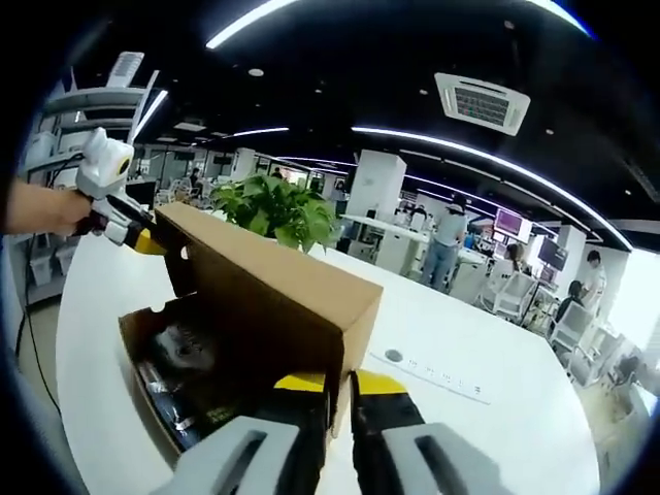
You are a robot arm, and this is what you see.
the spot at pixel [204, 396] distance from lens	0.17 m
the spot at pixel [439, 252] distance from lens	2.55 m
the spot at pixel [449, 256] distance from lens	2.52 m
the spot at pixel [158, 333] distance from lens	0.23 m
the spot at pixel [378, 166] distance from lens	5.26 m
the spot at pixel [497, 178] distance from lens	4.03 m
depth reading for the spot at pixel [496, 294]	2.02 m
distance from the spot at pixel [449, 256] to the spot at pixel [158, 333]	2.85 m
